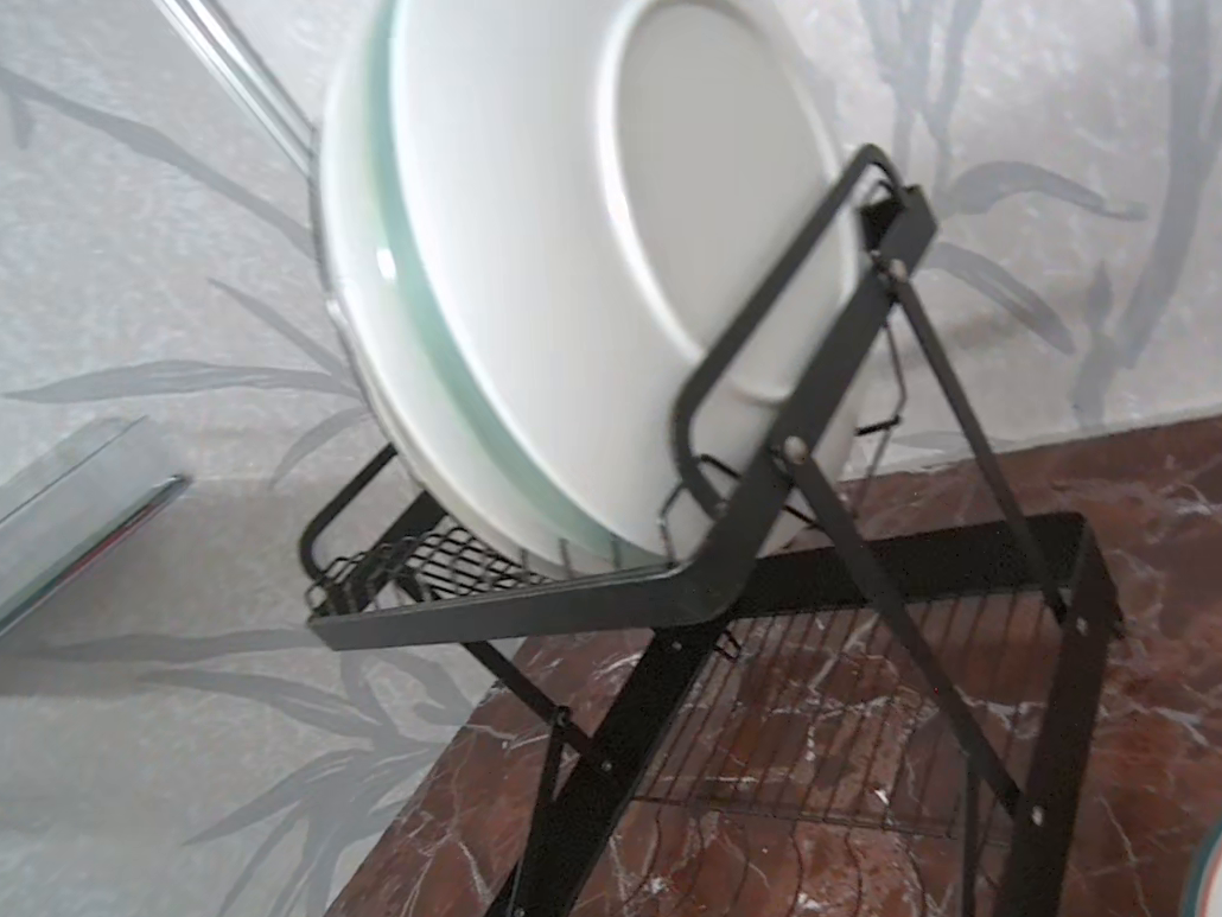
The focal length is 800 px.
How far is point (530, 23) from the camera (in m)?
0.20
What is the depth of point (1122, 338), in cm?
53.4
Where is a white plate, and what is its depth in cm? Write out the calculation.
Position in the image: (616, 161)
Endpoints: (389, 98), (763, 273)
Span in pixels = √((763 − 389)² + (273 − 98)²) = 413 px
Real span ≈ 10.7 cm
Depth = focal length × real span / span in pixels = 800 × 10.7 / 413 = 20.7 cm
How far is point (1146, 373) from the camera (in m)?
0.54
